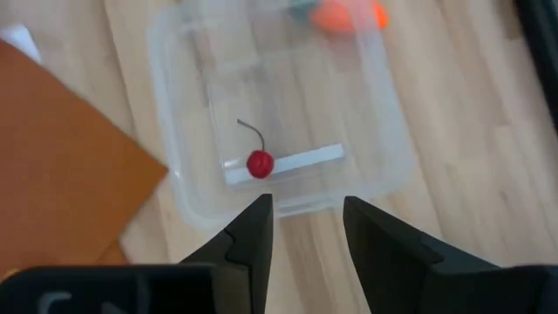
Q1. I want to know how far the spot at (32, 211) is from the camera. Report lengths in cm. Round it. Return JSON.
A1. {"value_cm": 27}

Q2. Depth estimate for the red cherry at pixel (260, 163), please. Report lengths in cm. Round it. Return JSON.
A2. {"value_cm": 25}

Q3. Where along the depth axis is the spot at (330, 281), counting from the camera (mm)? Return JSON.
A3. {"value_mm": 265}

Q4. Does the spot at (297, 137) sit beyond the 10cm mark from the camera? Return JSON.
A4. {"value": true}

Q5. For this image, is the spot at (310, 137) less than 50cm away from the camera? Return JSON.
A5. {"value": true}

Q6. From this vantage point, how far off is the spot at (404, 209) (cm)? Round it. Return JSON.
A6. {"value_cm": 27}

